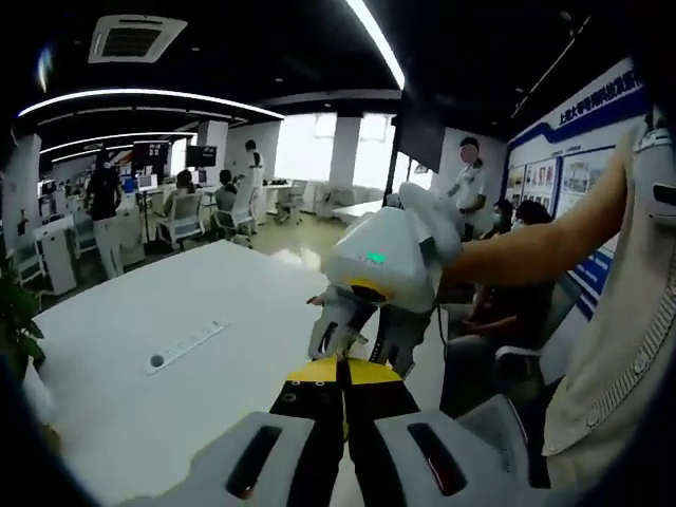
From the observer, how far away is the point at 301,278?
0.870 metres

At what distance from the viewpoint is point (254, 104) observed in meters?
4.068

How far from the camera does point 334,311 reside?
174 millimetres

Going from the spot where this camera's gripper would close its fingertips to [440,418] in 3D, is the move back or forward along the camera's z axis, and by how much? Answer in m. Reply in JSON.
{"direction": "back", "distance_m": 0.076}

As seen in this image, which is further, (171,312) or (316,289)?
(316,289)

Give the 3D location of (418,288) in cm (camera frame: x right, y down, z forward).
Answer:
(4.2, 1.9, 11.7)

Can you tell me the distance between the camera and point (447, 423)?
0.046 meters

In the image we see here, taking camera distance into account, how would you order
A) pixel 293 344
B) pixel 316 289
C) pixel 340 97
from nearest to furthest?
pixel 293 344, pixel 316 289, pixel 340 97

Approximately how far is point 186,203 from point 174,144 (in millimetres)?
5565

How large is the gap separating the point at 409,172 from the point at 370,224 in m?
1.904

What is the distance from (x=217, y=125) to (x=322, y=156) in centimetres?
364.2

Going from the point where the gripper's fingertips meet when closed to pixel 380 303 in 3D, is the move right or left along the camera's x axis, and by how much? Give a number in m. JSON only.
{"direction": "right", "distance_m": 0.029}

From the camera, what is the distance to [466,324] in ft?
3.303

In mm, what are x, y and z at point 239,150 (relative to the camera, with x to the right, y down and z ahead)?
(-3118, -3110, 5724)

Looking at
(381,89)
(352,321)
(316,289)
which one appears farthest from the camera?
(381,89)

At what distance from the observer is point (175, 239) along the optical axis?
2.081m

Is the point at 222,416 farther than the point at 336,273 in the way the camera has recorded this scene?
Yes

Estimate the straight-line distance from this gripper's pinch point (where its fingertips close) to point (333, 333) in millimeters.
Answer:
51

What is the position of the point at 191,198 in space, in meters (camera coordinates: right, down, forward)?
(-1.728, -0.636, 2.083)

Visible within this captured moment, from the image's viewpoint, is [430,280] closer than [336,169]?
Yes

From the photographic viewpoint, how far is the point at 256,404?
34.3 cm

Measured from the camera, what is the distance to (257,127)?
536.1 cm

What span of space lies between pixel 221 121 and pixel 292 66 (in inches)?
155.64

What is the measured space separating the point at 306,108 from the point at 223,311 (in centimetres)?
552.0

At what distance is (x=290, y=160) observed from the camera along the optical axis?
5237 millimetres

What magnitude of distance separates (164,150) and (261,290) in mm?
3228

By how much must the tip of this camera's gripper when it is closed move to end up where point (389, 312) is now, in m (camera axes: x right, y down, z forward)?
(0.038, -0.006, 0.041)
